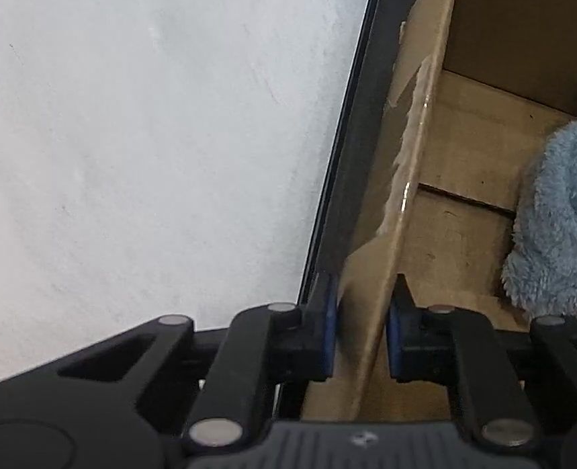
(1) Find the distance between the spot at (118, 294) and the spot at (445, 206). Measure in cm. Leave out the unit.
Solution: 15.0
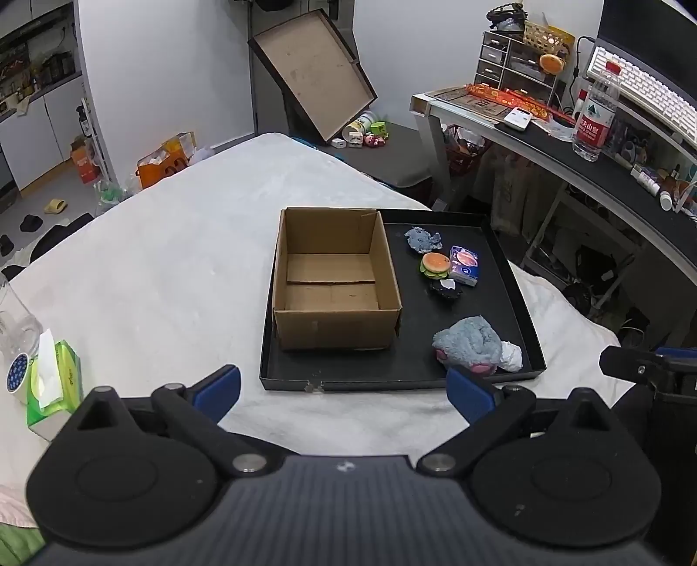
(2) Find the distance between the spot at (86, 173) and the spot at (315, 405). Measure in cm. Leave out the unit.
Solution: 217.9
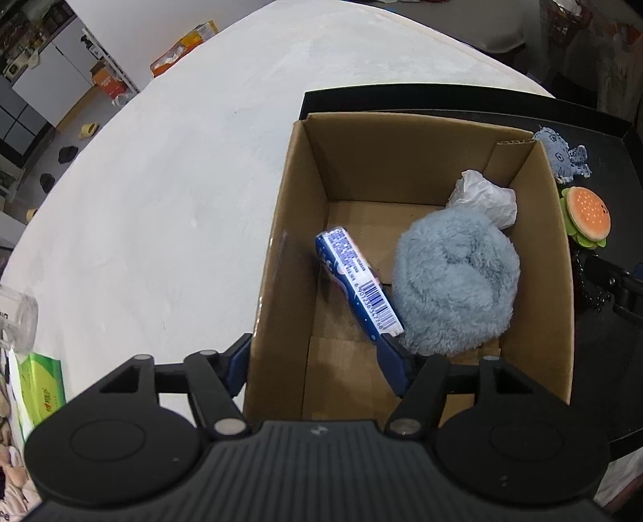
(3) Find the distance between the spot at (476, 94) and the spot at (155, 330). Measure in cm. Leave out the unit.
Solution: 38.1
